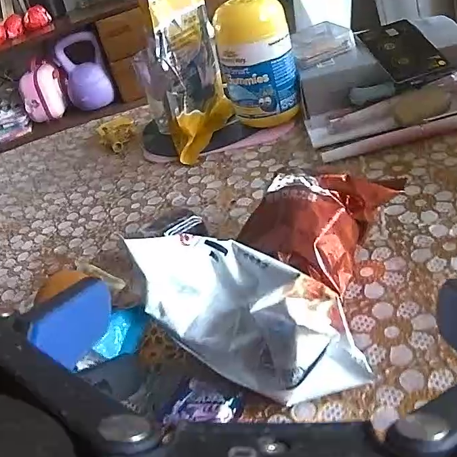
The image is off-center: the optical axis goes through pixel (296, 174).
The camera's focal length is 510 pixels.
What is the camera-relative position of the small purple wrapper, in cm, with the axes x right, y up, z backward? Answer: (-3.3, -10.2, -19.4)
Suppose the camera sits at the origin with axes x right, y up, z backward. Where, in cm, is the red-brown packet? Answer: (1.7, -2.9, -23.1)
